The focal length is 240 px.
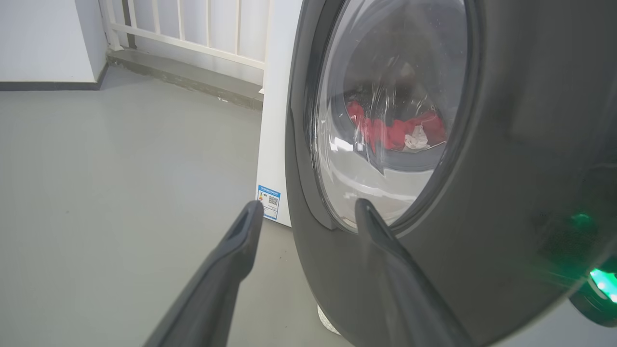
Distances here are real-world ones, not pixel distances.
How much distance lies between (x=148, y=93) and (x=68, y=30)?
443 millimetres

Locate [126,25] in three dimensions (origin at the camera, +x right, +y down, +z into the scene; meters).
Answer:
(-1.084, -0.852, 1.354)

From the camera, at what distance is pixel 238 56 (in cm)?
126.5

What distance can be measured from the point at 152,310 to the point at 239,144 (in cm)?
67.1

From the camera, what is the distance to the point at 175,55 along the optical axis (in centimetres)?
144.1

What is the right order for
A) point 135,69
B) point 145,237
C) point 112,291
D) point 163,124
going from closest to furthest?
point 112,291
point 145,237
point 163,124
point 135,69

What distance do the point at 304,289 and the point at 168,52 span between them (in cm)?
159.0

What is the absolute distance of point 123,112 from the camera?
3.546ft

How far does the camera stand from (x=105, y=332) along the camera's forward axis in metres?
0.412

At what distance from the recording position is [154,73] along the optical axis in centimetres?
140.9

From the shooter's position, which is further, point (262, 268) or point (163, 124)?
point (163, 124)

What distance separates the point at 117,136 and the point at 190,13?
77.5 cm

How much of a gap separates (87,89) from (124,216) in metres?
1.085

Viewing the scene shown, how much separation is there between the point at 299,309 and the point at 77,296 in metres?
0.450

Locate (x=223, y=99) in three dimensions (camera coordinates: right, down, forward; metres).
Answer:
(-0.471, -0.384, 1.314)

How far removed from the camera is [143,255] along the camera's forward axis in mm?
549

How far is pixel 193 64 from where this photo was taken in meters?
1.439

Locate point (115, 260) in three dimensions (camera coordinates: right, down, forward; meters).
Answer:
(-0.439, 0.212, 0.524)

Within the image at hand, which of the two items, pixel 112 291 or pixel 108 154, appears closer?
pixel 112 291

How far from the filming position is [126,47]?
1473mm

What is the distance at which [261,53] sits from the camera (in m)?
1.229

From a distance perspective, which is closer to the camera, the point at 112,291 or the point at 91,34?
the point at 112,291

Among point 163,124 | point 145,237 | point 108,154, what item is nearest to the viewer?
point 145,237
